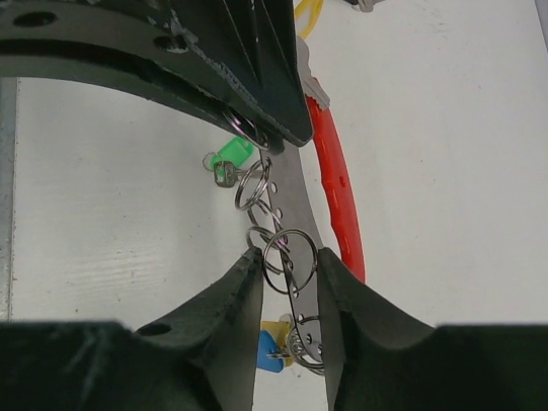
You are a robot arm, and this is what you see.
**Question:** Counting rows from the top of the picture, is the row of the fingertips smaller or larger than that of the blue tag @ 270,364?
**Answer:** The row number is smaller for the fingertips.

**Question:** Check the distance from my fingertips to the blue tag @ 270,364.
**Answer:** It's 68 millimetres.

